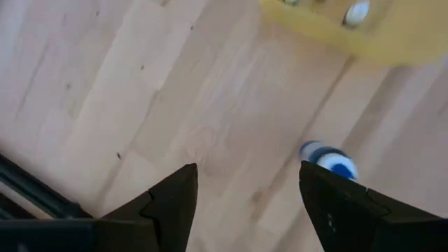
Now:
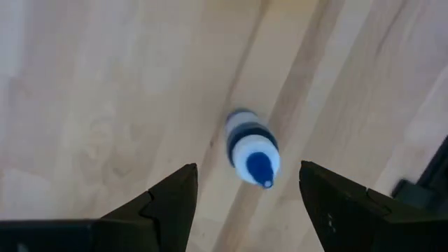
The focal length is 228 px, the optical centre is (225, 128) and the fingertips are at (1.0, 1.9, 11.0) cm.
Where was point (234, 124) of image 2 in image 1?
[313, 148]
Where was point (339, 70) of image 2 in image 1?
[405, 122]
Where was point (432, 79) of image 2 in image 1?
out of view
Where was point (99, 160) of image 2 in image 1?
[196, 159]
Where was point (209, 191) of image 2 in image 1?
[277, 203]
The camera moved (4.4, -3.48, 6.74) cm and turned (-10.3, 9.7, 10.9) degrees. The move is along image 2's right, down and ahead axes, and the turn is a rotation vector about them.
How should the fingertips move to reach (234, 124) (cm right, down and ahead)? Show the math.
Match in image 1: (313, 148)
Lens distortion: small
Without the rotation = (313, 148) rotated by (10.3, -9.7, -10.9) degrees = (270, 94)
Disparity in x = 270 - 234 = 36 px
Pixels from centre = 270 - 225 = 45 px
Depth = (focal length * move right - pixels from centre * move ahead) / disparity = (228 * 4.4 - 45 * 6.74) / 36 = (1003.2 - 303.3) / 36 = 699.9 / 36 = 19.4 cm
Right of the camera = (x - centre x) * depth / focal length = (234 - 225) * 19.4 / 228 = 0.8 cm
Down from the camera = (y - centre y) * depth / focal length = (124 - 128) * 19.4 / 228 = -0.3 cm
Offset = (right, down, depth) - fingertips = (0.8, -0.3, 19.4) - (1.0, 1.9, 11.0) = (-0.2, -2.2, 8.4) cm
Is that point where the fingertips would close? no
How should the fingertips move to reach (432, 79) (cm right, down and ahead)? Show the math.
Match in image 1: out of view, so can't triangulate
Depth by eye: about 22.7 cm
Right of the camera: about 21.0 cm
Down from the camera: about -4.9 cm
Offset = (right, down, depth) - fingertips = (21.0, -4.9, 22.7) - (1.0, 1.9, 11.0) = (20.0, -6.8, 11.7) cm
Is that point where the fingertips would close? no
